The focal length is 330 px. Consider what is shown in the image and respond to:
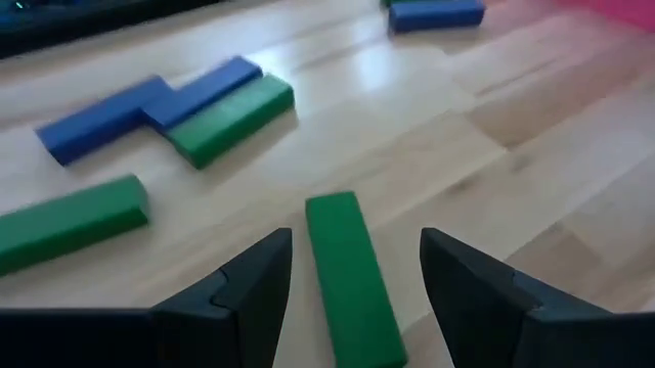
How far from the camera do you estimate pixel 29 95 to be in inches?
9.09

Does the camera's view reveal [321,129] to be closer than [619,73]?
Yes

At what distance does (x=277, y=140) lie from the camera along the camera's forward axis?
20.1 cm

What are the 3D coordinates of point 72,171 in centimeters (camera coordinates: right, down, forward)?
(-14.7, -0.9, 18.7)

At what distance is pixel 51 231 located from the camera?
0.478 feet

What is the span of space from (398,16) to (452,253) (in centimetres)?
24.5

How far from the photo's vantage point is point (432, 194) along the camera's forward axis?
0.174 m

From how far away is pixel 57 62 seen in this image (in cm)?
25.7

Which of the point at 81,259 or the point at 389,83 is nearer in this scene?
the point at 81,259

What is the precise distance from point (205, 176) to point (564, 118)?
8.86 inches

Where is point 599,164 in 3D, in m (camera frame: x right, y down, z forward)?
(0.153, -0.013, 0.186)

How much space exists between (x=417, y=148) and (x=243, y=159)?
102 mm

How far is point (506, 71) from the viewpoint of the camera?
245 millimetres

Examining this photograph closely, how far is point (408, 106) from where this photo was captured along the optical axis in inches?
8.63

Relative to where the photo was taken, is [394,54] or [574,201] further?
[394,54]

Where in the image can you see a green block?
[350, 281]

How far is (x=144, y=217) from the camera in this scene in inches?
6.33

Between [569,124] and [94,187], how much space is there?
0.896 ft
